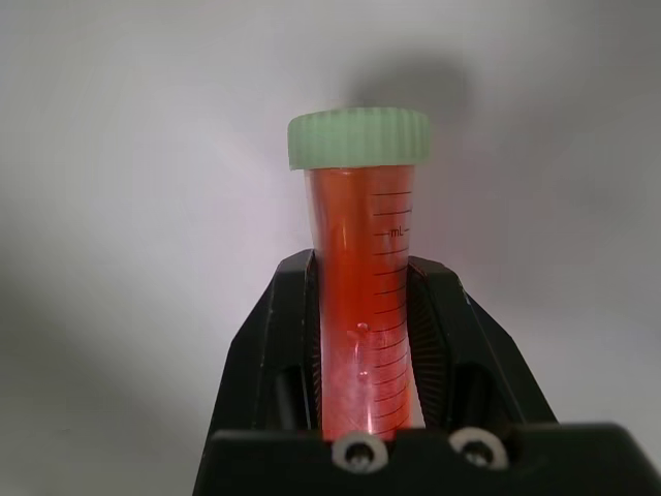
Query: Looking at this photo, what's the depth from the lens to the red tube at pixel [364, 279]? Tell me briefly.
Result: Around 87 millimeters.
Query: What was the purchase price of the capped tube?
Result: The photo cannot show this.
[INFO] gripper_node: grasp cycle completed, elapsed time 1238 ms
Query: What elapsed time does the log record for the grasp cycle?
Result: The log records an elapsed time of 1238 ms.
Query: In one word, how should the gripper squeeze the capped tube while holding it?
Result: Gently
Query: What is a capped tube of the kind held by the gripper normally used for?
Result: It is normally used for holding and measuring samples, particularly liquids.
